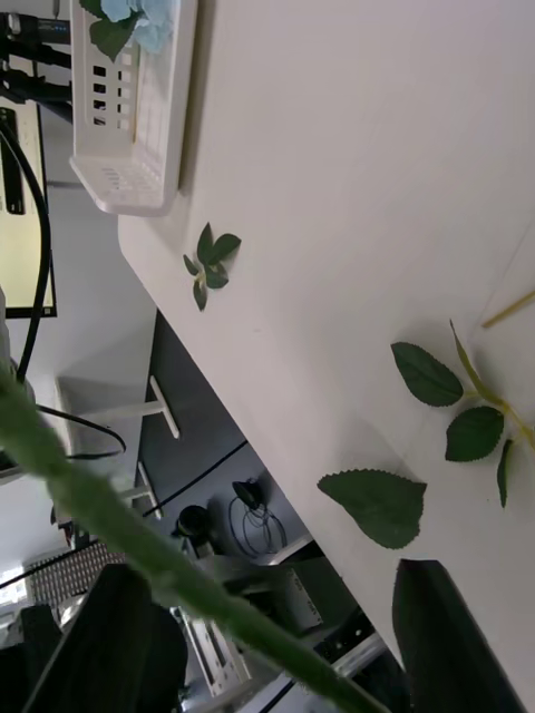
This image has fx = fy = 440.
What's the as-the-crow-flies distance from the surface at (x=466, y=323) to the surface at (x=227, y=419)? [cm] 217.1 cm
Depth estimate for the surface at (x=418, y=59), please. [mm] 303 mm
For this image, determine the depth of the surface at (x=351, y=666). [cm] 61.6 cm
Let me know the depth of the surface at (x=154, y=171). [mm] 739 mm
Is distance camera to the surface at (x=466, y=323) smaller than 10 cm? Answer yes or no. no
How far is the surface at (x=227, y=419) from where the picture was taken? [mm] 2412 mm
